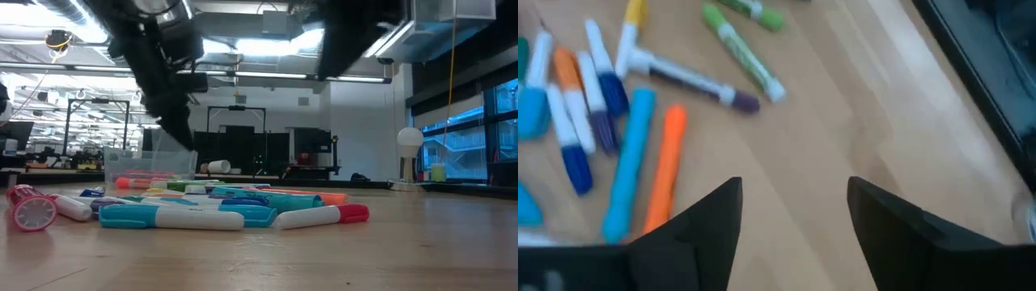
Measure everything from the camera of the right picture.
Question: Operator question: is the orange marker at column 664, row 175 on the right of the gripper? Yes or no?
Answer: no

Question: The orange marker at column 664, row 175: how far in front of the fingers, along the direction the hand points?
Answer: 95 mm

